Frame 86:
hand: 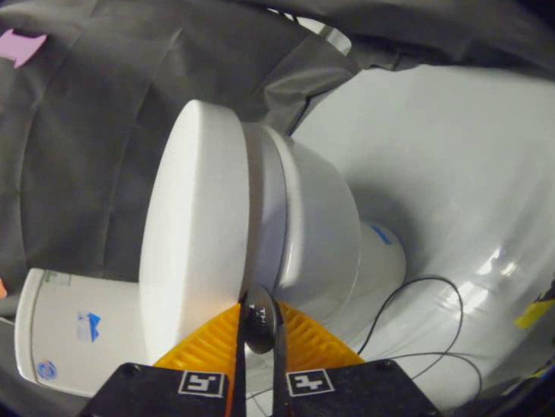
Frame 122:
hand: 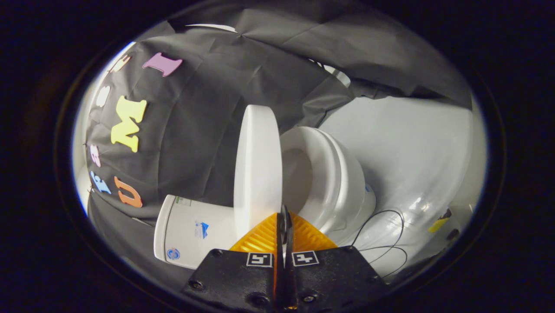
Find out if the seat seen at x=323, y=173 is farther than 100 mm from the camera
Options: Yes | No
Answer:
Yes
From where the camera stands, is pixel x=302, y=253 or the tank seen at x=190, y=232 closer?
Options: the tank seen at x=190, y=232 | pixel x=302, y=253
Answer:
pixel x=302, y=253
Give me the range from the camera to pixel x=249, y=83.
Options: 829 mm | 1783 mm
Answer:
829 mm
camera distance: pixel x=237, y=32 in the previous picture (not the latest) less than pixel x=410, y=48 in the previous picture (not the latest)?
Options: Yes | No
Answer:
No
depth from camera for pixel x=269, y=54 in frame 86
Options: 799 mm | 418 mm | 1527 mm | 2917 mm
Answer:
799 mm
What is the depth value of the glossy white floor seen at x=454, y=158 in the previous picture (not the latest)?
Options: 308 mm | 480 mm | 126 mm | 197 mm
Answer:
480 mm
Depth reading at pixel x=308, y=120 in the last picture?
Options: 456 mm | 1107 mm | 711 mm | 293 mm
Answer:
1107 mm
